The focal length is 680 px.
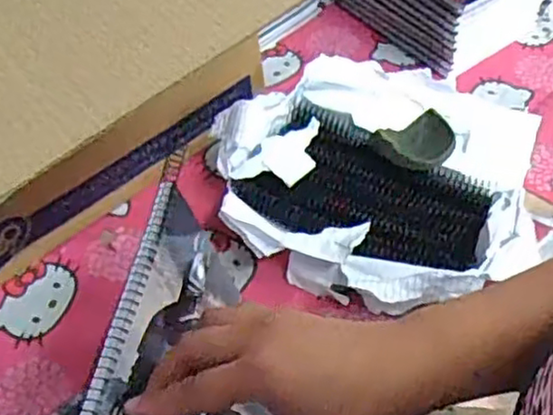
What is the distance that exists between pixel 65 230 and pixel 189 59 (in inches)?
12.30

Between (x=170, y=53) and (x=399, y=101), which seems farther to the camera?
(x=399, y=101)

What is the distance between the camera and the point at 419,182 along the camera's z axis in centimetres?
64.7

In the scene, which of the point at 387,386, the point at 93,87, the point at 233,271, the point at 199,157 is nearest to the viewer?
the point at 387,386

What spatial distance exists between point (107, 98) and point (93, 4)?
0.254 ft

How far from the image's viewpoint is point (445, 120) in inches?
27.48

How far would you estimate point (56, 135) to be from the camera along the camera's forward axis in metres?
0.417

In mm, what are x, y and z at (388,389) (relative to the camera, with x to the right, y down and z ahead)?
(57, 93, 345)

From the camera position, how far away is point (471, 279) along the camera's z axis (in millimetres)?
557

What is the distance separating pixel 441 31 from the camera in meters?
0.746

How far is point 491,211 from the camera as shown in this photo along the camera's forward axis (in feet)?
1.988

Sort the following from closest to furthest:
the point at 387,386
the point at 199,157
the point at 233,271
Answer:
the point at 387,386, the point at 233,271, the point at 199,157

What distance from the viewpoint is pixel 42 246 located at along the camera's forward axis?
683mm

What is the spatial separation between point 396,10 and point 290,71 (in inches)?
5.71

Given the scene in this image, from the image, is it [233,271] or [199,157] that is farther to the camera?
[199,157]

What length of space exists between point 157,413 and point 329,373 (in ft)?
0.304

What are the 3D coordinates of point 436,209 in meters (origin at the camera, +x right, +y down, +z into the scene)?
(0.149, 0.002, 0.628)

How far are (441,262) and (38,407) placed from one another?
0.366 meters

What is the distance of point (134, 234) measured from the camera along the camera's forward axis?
691mm

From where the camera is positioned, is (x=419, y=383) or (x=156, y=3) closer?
(x=419, y=383)

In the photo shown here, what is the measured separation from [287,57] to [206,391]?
550mm

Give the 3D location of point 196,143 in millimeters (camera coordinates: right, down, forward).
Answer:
(-86, -69, 746)

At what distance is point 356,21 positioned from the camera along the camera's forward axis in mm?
858
